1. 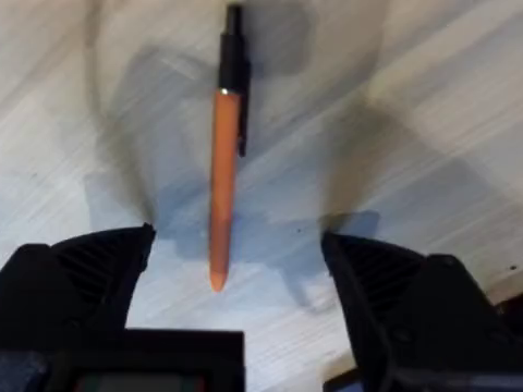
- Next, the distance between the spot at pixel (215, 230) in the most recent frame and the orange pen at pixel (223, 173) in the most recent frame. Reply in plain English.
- Somewhere around 3.3 centimeters.
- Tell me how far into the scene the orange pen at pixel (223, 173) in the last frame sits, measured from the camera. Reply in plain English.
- 18.6 centimeters from the camera.
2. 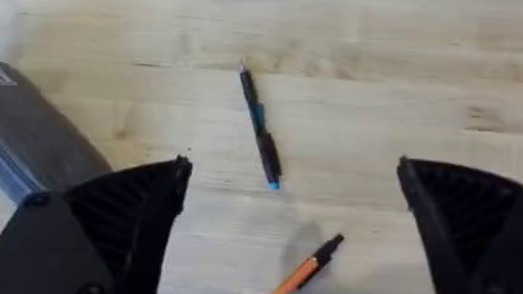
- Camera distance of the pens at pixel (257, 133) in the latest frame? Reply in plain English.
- Around 49.8 centimeters.
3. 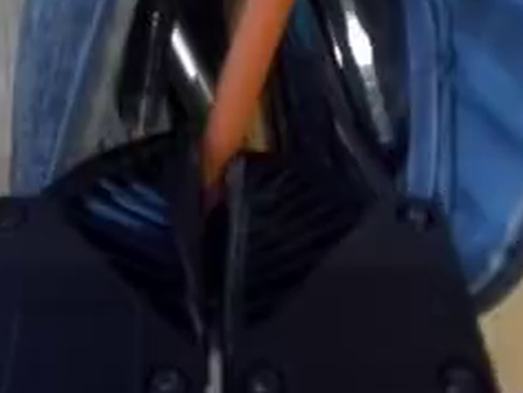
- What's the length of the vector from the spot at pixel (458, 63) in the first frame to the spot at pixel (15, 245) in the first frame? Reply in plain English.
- Straight line: 24.3 centimeters.
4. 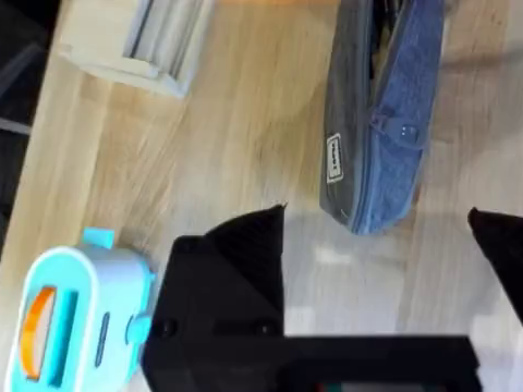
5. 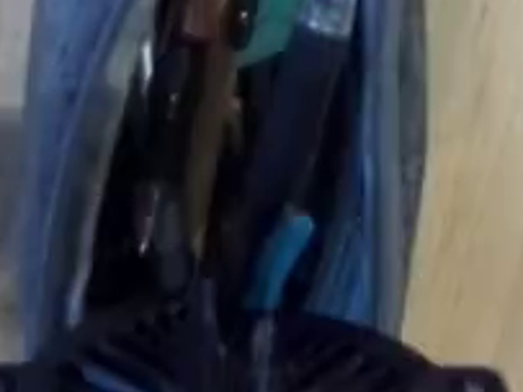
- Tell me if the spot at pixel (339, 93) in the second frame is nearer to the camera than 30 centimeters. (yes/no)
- No.
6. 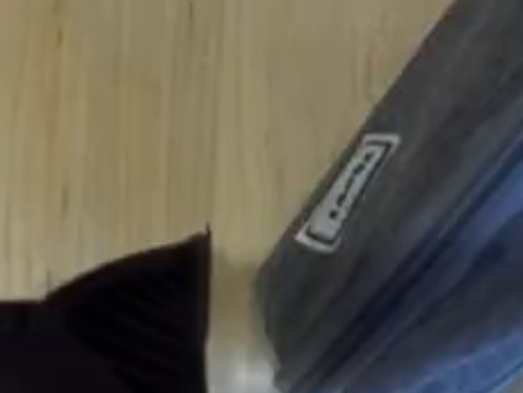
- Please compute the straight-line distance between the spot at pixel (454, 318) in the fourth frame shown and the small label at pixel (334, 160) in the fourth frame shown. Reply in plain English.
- Close to 16.3 centimeters.
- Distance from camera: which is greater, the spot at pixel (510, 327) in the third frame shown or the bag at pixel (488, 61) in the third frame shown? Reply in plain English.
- The spot at pixel (510, 327) in the third frame shown sits farther back.
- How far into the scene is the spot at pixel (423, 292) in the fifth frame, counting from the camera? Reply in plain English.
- I'd estimate 34.1 centimeters.
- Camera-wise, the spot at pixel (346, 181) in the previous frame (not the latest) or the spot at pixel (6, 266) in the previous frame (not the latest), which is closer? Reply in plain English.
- The spot at pixel (346, 181) in the previous frame (not the latest) sits closer.
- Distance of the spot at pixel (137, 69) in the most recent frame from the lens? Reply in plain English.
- 29.2 centimeters from the camera.
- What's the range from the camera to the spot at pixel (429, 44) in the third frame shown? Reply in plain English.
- Its depth is about 20.4 centimeters.
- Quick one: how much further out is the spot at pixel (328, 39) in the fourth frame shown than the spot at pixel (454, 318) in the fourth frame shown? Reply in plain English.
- Close to 6.0 centimeters.
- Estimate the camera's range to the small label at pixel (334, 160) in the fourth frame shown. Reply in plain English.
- About 30.9 centimeters from the camera.
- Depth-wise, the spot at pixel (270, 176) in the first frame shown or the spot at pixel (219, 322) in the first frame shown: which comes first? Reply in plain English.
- The spot at pixel (270, 176) in the first frame shown, by the look of it.
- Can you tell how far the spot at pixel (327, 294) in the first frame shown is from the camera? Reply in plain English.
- 24.3 centimeters from the camera.
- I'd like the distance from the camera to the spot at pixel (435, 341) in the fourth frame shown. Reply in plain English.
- The depth is 8.9 centimeters.
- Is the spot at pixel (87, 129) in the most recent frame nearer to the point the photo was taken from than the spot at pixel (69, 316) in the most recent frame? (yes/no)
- No.
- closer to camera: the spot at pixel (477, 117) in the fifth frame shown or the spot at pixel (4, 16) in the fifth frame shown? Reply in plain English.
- the spot at pixel (4, 16) in the fifth frame shown
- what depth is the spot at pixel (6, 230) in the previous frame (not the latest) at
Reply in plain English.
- Around 28.7 centimeters.
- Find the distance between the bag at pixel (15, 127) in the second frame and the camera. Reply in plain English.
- Estimated at 46.8 centimeters.
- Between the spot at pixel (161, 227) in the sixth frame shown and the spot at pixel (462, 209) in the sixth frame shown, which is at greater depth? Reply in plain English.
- That's the spot at pixel (161, 227) in the sixth frame shown.
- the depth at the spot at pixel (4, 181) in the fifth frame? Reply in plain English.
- Estimated at 28.5 centimeters.
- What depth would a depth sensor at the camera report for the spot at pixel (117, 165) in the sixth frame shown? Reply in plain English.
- It's 28.6 centimeters away.
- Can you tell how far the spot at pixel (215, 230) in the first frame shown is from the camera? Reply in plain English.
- The spot at pixel (215, 230) in the first frame shown sits about 20.3 centimeters away.
